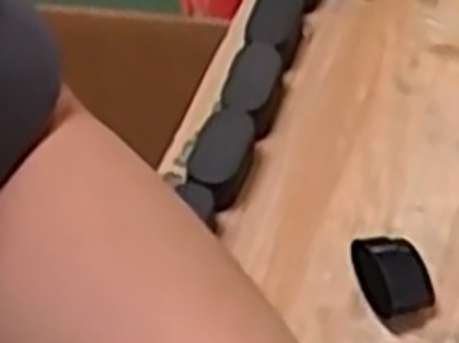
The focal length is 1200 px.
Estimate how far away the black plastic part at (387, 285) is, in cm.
42.3
